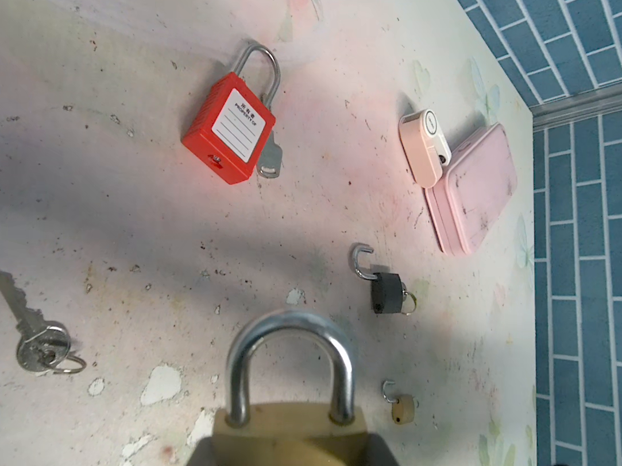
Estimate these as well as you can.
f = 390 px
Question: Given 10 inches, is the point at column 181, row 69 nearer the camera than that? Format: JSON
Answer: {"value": true}

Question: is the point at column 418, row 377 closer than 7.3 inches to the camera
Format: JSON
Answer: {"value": false}

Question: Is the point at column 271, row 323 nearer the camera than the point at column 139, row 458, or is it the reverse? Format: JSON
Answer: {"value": "point at column 271, row 323"}

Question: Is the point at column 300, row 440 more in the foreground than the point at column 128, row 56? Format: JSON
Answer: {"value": true}

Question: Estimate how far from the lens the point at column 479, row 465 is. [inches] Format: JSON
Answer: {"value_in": 18.0}

